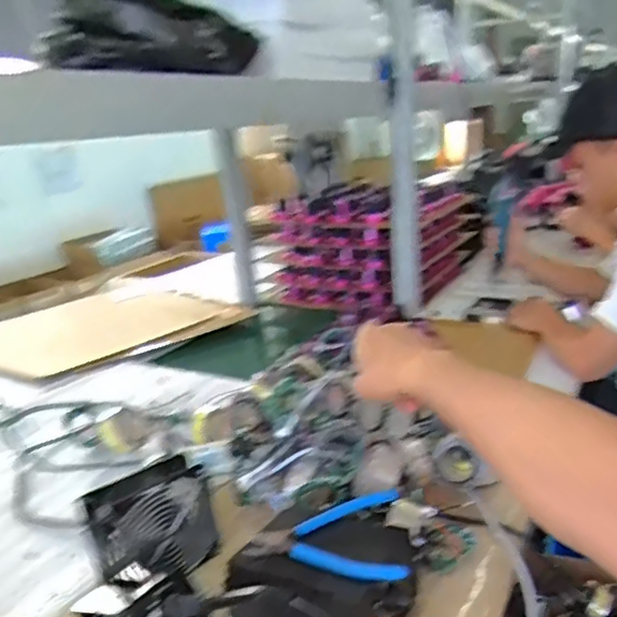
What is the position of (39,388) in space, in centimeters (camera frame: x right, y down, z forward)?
(-47.9, 15.6, 119.7)

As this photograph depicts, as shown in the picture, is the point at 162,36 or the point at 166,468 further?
the point at 162,36

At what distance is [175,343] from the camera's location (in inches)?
61.42

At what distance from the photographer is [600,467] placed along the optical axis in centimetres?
38.4

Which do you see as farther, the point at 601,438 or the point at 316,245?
the point at 316,245

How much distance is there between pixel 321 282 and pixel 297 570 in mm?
1178

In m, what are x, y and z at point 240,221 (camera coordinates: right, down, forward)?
(-0.156, -0.196, 1.629)

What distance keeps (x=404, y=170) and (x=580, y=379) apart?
554 mm

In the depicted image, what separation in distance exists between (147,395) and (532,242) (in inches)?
45.00

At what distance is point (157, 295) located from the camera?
5.731 feet

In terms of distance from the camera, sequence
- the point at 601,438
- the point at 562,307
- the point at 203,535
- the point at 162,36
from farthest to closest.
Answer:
the point at 562,307 > the point at 162,36 > the point at 203,535 > the point at 601,438

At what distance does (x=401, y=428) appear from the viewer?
2.433 feet

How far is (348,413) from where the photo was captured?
0.806 metres

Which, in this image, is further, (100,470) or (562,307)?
(562,307)

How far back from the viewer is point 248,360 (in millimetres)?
1710

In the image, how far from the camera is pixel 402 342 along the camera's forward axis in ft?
1.929

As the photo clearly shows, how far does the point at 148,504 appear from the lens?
605 mm

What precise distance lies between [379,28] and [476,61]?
114.7 cm

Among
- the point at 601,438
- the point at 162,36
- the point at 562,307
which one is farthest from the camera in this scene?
the point at 562,307

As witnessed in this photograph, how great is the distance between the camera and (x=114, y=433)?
3.023 ft

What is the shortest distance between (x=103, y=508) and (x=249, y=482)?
0.179m

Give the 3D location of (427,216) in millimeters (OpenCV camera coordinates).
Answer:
(298, -215, 1572)

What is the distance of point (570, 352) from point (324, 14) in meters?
0.817
